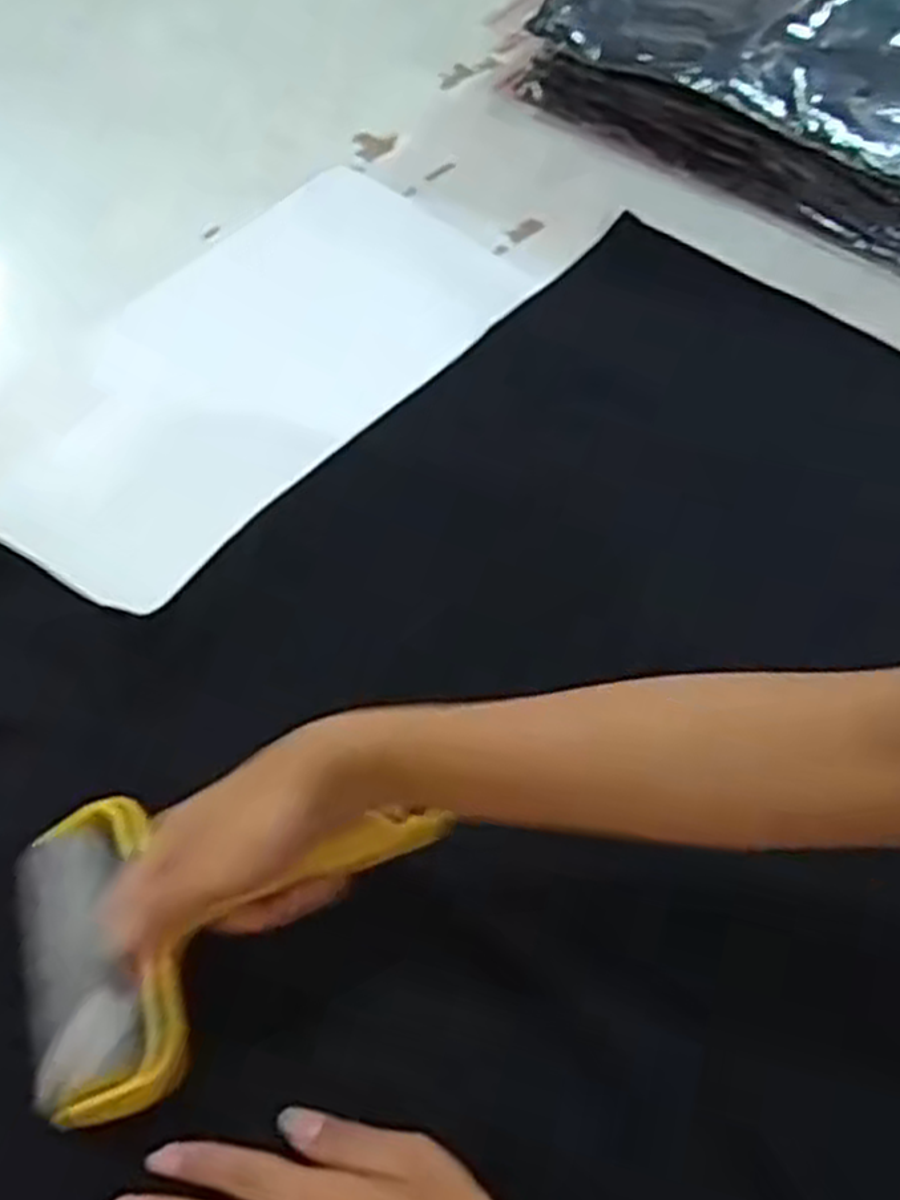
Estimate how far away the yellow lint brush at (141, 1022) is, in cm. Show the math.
Opposite edges: (61, 1130), (397, 813)
Real span across the view ≈ 18.8 cm
Span in pixels = √((397 − 61)² + (1130 − 813)²) = 462 px
Focal length ≈ 1050 px
Distance from the camera = focal length × real span ÷ span in pixels = 1050 × 18.8 ÷ 462 = 42.7 cm
